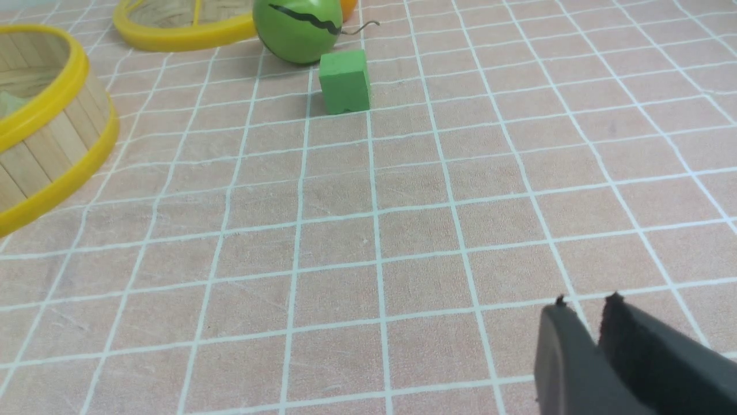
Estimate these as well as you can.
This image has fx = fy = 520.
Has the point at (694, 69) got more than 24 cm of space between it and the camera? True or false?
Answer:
true
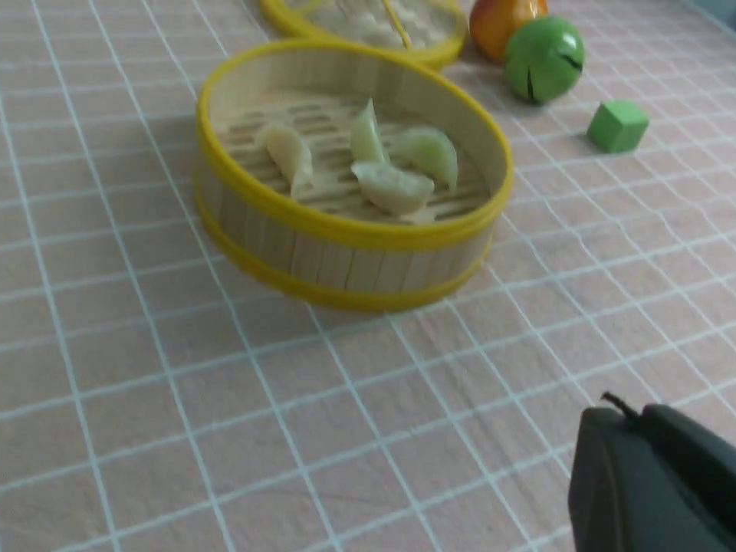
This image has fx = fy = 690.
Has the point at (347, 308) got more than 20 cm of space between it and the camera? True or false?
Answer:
true
